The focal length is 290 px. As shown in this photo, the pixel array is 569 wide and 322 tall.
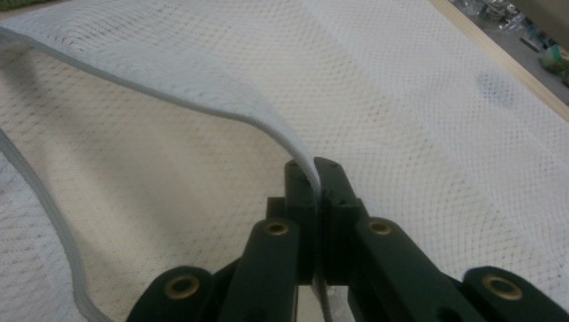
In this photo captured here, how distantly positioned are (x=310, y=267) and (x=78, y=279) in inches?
5.05

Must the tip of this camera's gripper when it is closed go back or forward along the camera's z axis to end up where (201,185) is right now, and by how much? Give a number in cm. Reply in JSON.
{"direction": "forward", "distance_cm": 7.4}

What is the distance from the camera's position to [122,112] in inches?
7.56

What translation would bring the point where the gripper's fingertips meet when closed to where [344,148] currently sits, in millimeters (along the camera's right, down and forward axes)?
(38, -16, 115)

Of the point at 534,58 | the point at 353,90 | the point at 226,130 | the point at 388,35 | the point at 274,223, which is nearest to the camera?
the point at 274,223

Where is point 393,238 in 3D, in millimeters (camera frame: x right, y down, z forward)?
(25, 18, 66)

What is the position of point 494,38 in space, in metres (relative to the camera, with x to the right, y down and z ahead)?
(1.304, -0.759, 1.792)

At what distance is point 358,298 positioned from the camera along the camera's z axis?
0.231 ft

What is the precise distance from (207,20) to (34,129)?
15.1 centimetres

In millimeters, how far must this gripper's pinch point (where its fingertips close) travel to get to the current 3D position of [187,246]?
95

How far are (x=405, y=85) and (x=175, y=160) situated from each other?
219 millimetres

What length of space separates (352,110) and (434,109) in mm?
87

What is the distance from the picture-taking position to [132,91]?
7.87 inches

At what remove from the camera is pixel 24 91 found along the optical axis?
18.0cm

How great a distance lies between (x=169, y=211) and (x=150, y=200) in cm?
1.3

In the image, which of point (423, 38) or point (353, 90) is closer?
point (353, 90)

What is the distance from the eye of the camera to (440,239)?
0.212 metres

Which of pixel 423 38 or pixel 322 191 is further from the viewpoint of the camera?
pixel 423 38

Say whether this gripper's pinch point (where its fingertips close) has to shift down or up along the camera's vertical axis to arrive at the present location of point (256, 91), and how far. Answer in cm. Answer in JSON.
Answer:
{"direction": "up", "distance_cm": 6.0}

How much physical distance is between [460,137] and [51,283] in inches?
12.13

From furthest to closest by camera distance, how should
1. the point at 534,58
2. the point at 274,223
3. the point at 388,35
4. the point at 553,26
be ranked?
the point at 534,58, the point at 553,26, the point at 388,35, the point at 274,223

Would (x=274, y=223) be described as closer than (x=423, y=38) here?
Yes

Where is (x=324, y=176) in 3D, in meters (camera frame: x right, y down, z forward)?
(0.013, 0.005, 0.093)

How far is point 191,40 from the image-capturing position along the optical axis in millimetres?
234

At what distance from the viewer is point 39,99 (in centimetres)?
18.1

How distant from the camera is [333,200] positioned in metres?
0.080

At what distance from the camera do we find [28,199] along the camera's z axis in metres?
0.156
